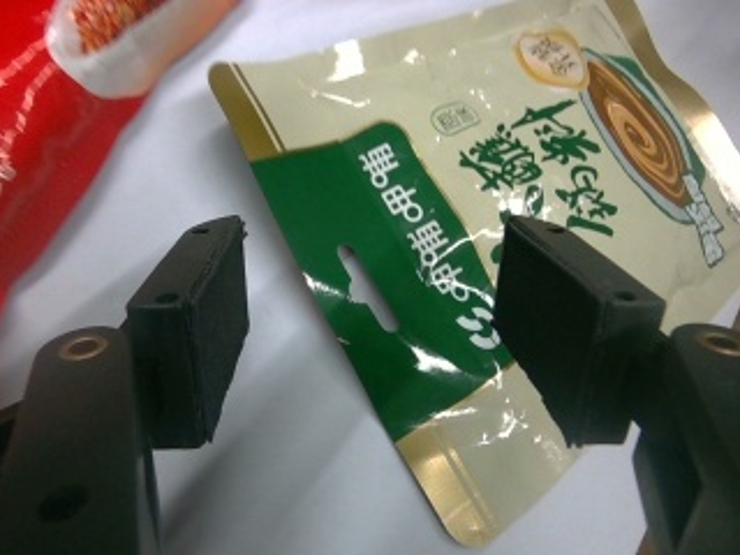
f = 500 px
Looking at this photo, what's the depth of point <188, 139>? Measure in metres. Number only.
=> 0.123
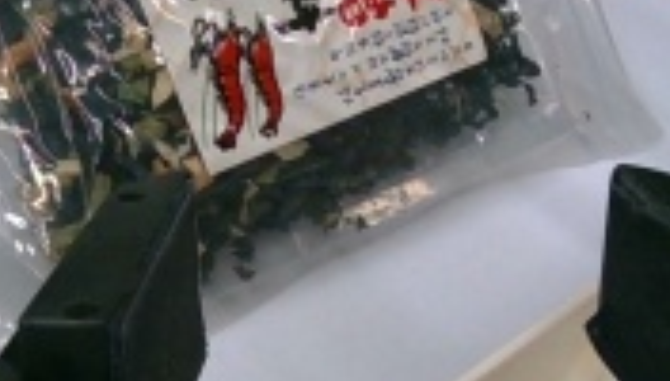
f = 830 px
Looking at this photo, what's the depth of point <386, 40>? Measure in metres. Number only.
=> 0.288
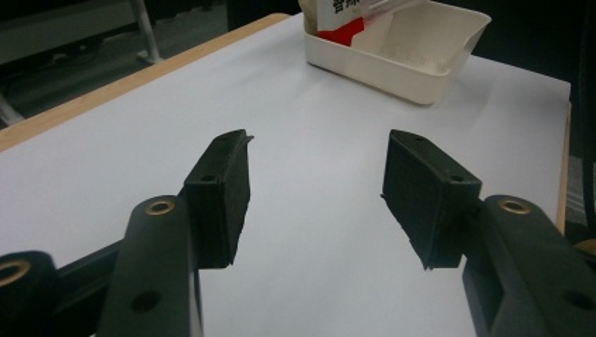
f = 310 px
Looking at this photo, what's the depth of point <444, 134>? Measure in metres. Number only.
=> 0.375
